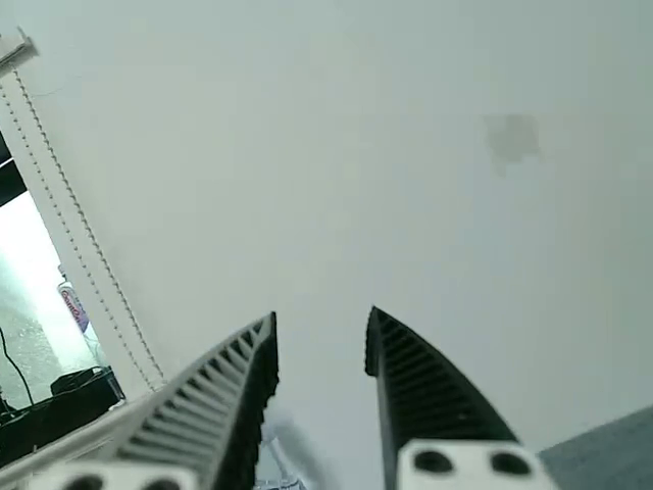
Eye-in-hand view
- What's the range from the camera to the point at <389, 239>? Report lengths in cm. Answer in JSON.
- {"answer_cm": 56.8}
- Find the depth of the point at <360, 234>. Report lengths in cm. Answer in JSON.
- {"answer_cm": 57.3}
- How far away does the point at <93, 198> sit from the point where this was shot? Report lengths in cm. Answer in JSON.
- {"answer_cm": 62.4}
- Checking: how far is the point at <616, 102> from my camera right now? Report lengths in cm. Answer in JSON.
- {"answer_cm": 51.5}
- The point at <218, 464> is how far from the camera? Report lengths in cm. Answer in JSON.
- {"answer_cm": 7.7}
- What's the camera depth reading for the point at <318, 74>? Report lengths in cm. Answer in JSON.
- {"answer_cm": 56.3}
- Please report the distance between the lens and the point at <292, 231>. Report lengths in cm. Answer in JSON.
- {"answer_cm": 58.6}
